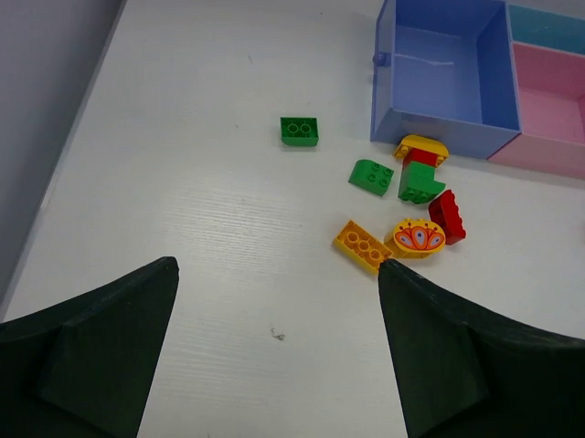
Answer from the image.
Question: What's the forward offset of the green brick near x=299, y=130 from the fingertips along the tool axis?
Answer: 29.2 cm

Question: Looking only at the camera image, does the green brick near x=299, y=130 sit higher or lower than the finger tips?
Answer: higher

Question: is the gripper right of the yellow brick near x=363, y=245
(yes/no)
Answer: no

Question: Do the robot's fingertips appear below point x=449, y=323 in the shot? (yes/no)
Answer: no

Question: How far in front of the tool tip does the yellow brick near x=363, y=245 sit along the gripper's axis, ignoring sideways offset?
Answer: 16.2 cm

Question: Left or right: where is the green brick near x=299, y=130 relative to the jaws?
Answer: right

